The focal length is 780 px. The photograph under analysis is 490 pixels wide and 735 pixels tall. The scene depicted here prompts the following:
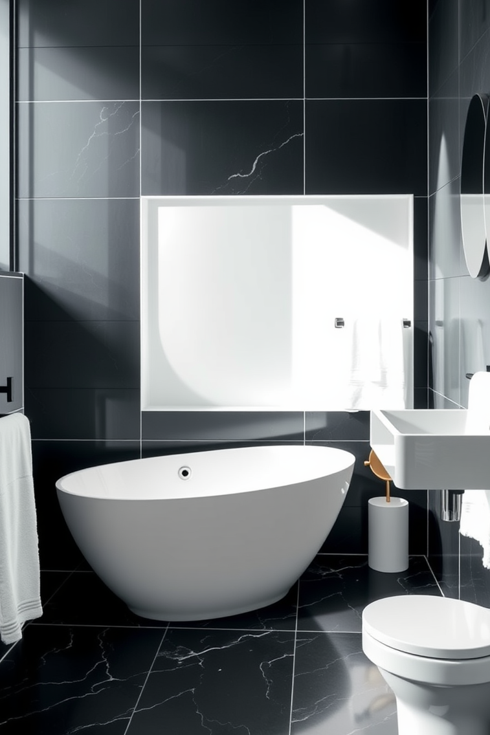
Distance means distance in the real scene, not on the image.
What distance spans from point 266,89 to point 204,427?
5.81 ft

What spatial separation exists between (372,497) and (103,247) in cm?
191

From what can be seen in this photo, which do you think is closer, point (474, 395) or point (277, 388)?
point (474, 395)

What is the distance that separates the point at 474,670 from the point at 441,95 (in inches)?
101

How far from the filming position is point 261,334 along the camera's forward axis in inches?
171

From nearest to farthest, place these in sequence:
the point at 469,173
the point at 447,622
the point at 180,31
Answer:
the point at 447,622, the point at 469,173, the point at 180,31

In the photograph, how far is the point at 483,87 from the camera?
9.19ft

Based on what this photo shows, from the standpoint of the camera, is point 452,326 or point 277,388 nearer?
point 452,326

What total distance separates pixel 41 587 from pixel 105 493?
577mm

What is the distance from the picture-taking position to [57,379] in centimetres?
404

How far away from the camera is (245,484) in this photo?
402 cm

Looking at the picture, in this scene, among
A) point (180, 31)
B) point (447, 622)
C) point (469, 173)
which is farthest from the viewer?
point (180, 31)

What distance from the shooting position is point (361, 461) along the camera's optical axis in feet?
13.4

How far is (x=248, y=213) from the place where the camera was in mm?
4280

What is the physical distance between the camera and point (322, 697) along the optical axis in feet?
9.15

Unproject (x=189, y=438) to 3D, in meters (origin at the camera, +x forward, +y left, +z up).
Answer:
(4.06, 0.29, -0.37)

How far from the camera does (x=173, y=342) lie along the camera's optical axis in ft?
14.1

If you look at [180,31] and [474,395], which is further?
[180,31]

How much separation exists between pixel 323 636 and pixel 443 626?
987 millimetres

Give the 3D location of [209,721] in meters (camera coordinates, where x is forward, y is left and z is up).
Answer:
(2.63, 0.12, -1.18)

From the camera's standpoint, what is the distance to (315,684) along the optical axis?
9.42ft

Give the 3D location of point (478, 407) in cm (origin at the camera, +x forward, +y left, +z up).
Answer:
(255, -75, -13)

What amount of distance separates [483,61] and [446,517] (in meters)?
1.61
